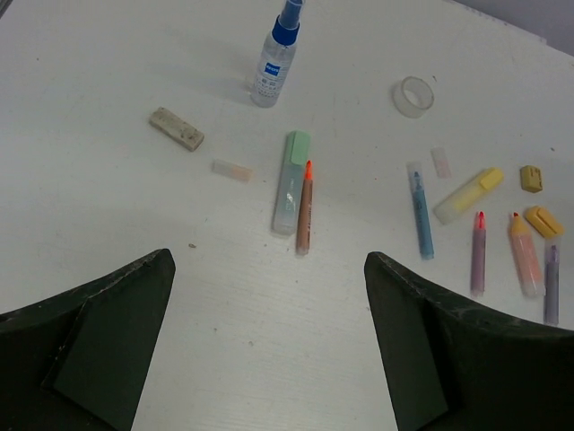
How far is the spot at pixel (357, 30) from me, looking through this camera (cm)? Return JSON.

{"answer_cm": 48.5}

Determine the distance from the spot at pixel (91, 361) to the spot at pixel (225, 323). Use cm. Return JSON.

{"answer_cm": 23.7}

Determine whether the spot at pixel (225, 323) or the spot at pixel (438, 288) is closer to the camera. Return JSON.

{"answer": "spot at pixel (438, 288)"}

i need the depth for the spot at pixel (405, 215)
Use cm. Return JSON.

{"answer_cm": 40.6}

distance camera the spot at pixel (368, 399)
Use cm. Return JSON.

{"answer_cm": 32.9}

What's the camera's distance to the spot at pixel (169, 21) (cm)? Return JSON.

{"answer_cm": 41.0}

What distance separates the spot at pixel (91, 361) from the camera (cm)? Return JSON.

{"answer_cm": 8.8}

Based on this photo, what's the distance between the spot at pixel (357, 30) and the spot at pixel (438, 288) (cm)? Return JSON.

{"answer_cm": 48.0}

